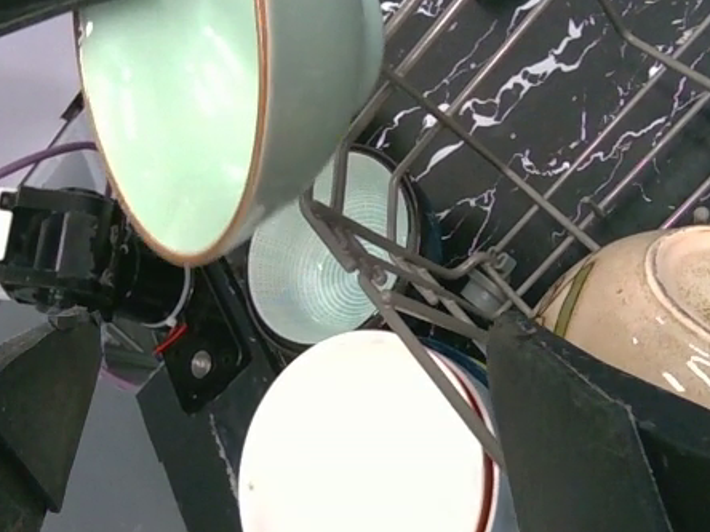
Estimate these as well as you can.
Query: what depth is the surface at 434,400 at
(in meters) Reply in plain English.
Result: In camera coordinates, the surface at 434,400 has a depth of 0.275 meters.
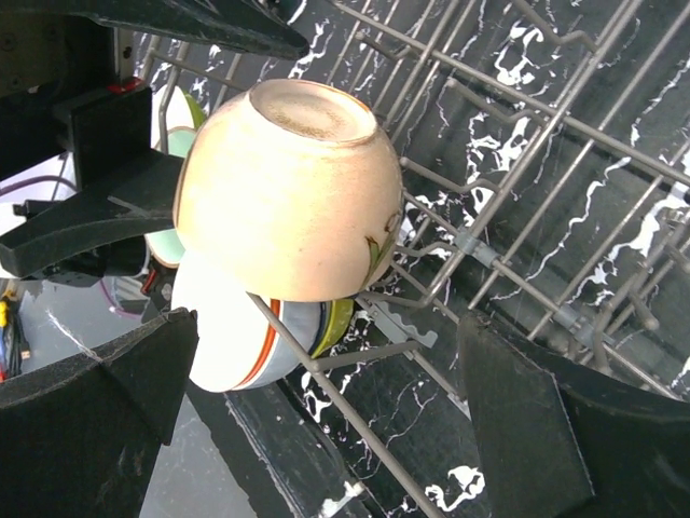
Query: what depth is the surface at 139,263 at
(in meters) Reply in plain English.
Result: In camera coordinates, the surface at 139,263 has a depth of 0.556 meters.
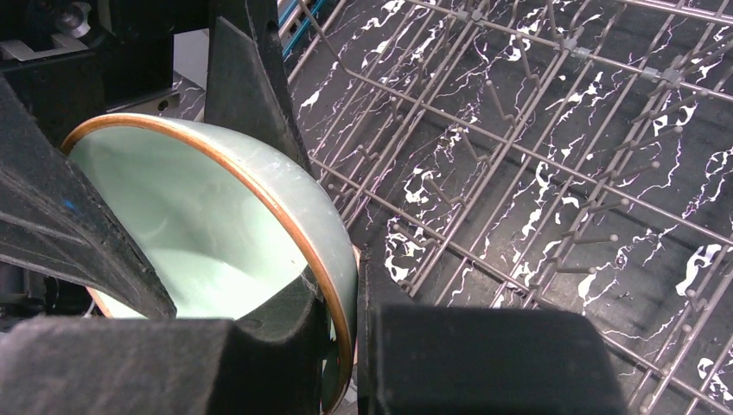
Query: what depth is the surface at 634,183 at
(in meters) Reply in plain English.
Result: In camera coordinates, the surface at 634,183 has a depth of 0.340 meters.
